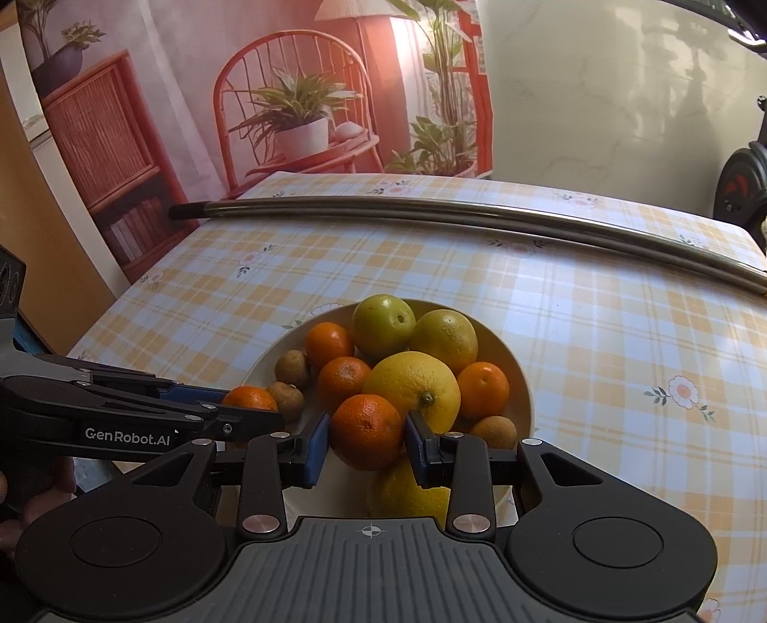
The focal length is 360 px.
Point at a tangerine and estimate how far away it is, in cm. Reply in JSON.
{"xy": [329, 340], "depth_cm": 25.4}
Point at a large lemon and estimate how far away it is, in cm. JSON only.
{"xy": [411, 379], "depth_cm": 18.0}
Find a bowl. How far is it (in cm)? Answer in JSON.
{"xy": [339, 491], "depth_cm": 20.8}
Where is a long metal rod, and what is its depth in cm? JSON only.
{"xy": [608, 236], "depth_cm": 30.3}
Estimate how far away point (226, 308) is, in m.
0.367
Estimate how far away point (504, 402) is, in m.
0.199
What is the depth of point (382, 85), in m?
0.784
